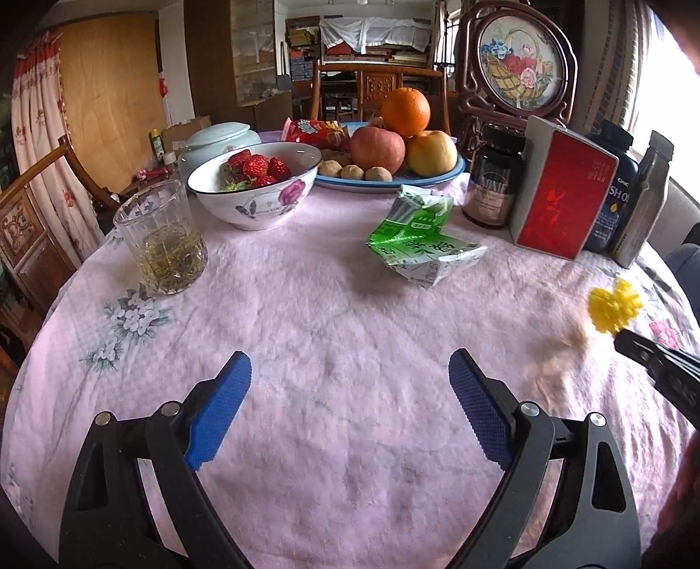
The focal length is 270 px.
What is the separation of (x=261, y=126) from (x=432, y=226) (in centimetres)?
216.0

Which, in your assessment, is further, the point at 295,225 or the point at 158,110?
the point at 158,110

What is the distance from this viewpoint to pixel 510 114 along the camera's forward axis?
1.167 feet

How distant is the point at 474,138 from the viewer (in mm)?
383

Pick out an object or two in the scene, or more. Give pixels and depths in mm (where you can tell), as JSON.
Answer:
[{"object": "blue fruit plate", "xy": [398, 177]}, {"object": "dark jar", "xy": [492, 177], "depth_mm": 251}, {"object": "round desk", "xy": [350, 333], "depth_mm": 185}, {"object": "red box", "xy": [565, 195], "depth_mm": 204}]

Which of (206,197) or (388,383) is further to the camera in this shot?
(206,197)

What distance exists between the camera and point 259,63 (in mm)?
2020

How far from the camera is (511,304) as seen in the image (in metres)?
0.201

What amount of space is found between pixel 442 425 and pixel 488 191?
24.4cm

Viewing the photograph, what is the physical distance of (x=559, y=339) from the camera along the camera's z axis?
0.562ft

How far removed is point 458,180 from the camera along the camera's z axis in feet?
1.158

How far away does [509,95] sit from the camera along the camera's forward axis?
33.1 cm

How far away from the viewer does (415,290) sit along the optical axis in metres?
0.213

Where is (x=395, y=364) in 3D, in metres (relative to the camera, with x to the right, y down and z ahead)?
(0.029, 0.055, 0.168)

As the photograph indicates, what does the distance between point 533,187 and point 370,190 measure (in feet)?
0.637

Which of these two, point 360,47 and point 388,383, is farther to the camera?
point 360,47

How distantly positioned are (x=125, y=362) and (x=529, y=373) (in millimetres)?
309

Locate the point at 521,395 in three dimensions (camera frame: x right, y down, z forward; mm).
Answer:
(116, 79, 144)
